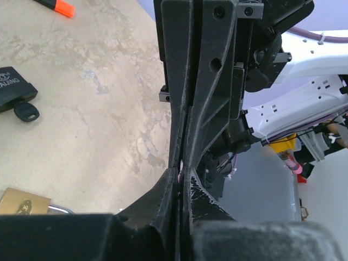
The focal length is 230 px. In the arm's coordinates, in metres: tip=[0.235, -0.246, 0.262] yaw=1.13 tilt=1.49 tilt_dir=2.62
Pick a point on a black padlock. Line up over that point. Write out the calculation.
Black padlock: pixel (2, 87)
Spot straight below the gripper: (44, 234)
Gap right in the image ≈ -0.116 m
Gap up in the image ≈ 0.157 m
Image right, in the arm's axes = (cos(yaw), sin(yaw)) = (cos(1.13), sin(1.13)) = (0.427, 0.904)
Image up, in the arm's axes = (-sin(yaw), cos(yaw)) = (-0.904, 0.427)
Move = gap right · image right + gap up · image up = -0.116 · (0.427, 0.904) + 0.157 · (-0.904, 0.427) = (-0.191, -0.038) m
Target = tip + move = (0.235, -0.246) + (-0.191, -0.038) = (0.044, -0.284) m
Length of the move = √((-0.191)² + (-0.038)²) = 0.195 m
Lined up before the move (within 0.02 m)? 0.195 ≥ 0.02, so no
